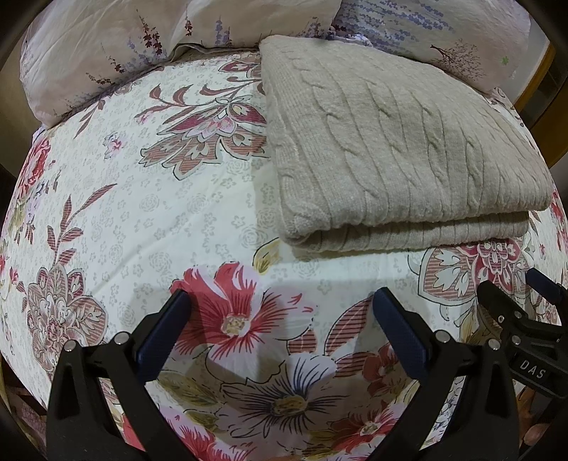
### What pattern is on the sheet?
Large flowers and leaves

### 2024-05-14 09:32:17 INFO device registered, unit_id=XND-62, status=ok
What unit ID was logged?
XND-62

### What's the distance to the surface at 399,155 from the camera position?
87 mm

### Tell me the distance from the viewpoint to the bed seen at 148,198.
122 mm

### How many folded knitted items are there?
There is one folded knitted item.

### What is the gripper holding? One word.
Nothing

